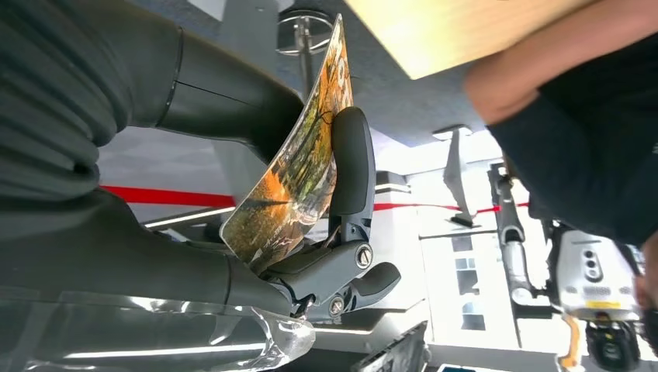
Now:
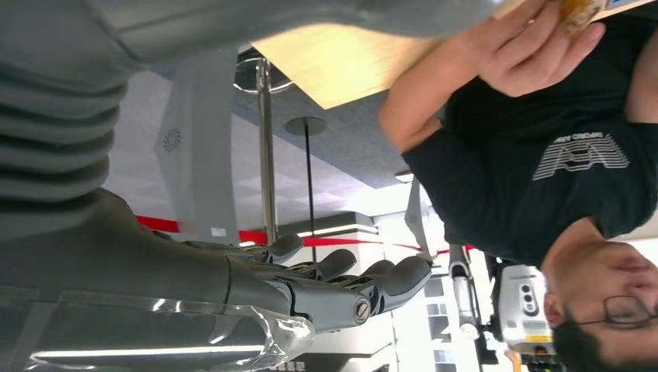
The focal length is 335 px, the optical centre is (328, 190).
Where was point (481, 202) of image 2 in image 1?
[584, 178]
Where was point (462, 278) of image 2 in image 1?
[516, 243]
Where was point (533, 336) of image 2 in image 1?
[595, 302]
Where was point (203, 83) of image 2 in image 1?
[248, 48]
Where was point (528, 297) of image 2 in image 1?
[590, 263]
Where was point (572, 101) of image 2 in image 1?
out of view
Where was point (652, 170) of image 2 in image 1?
out of view
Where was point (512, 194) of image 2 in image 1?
[623, 167]
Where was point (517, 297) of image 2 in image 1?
[579, 262]
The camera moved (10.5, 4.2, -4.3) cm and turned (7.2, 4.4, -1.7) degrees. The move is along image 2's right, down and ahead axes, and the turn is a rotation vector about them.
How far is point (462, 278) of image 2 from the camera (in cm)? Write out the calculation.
Match in image 1: (516, 243)
Lens distortion: small
With the camera's turn undone = (516, 243) rotated by (-7.2, -4.4, 1.7) degrees = (486, 289)
Parallax in x = 486 − 462 = 24 px
Pixels from centre = 486 − 328 = 158 px
Depth = (focal length × move right − pixels from centre × move ahead) ÷ parallax = (335 × 10.5 − 158 × (-4.3)) ÷ 24 = (3517.5 − (-679.4)) ÷ 24 = 4196.9 ÷ 24 = 174.9 cm
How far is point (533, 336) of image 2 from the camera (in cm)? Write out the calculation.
Match in image 1: (595, 302)
Lens distortion: small
With the camera's turn undone = (595, 302) rotated by (-7.2, -4.4, 1.7) degrees = (564, 351)
Parallax in x = 564 − 533 = 31 px
Pixels from centre = 564 − 328 = 236 px
Depth = (focal length × move right − pixels from centre × move ahead) ÷ parallax = (335 × 10.5 − 236 × (-4.3)) ÷ 31 = (3517.5 − (-1014.8)) ÷ 31 = 4532.3 ÷ 31 = 146.2 cm
